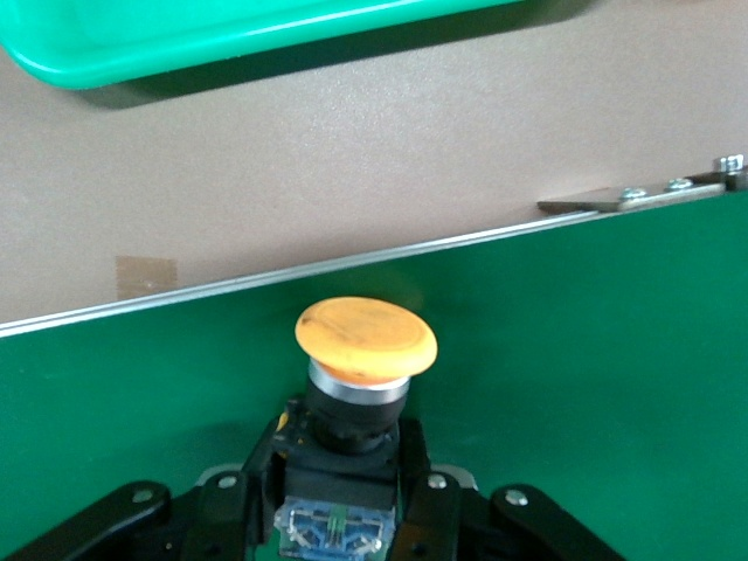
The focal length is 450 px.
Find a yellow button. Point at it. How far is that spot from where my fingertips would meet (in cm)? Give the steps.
Where the fingertips would meet: at (347, 447), depth: about 16.4 cm
Yellow button: at (367, 341), depth: about 12.3 cm
Forward = object depth - fingertip depth = 12.3 - 16.4 = -4.1 cm
Right of the fingertips: about 0.8 cm
Down from the fingertips: about -4.4 cm
Total distance = sqrt(forward^2 + right^2 + down^2) = sqrt((-4.1)^2 + 0.8^2 + (-4.4)^2) = 6.1 cm
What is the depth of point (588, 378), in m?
0.15
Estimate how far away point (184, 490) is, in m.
0.16
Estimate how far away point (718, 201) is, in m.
0.14
